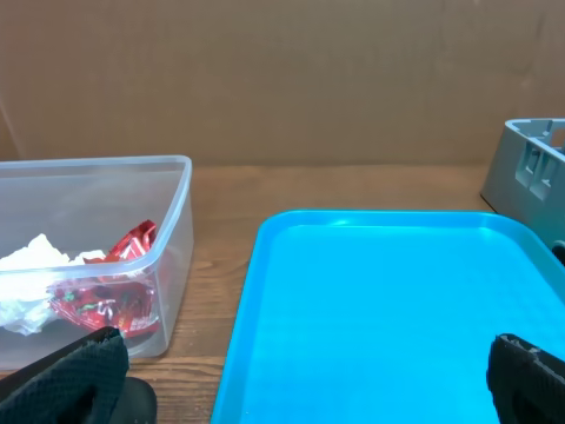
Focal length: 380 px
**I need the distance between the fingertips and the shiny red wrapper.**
0.210 metres

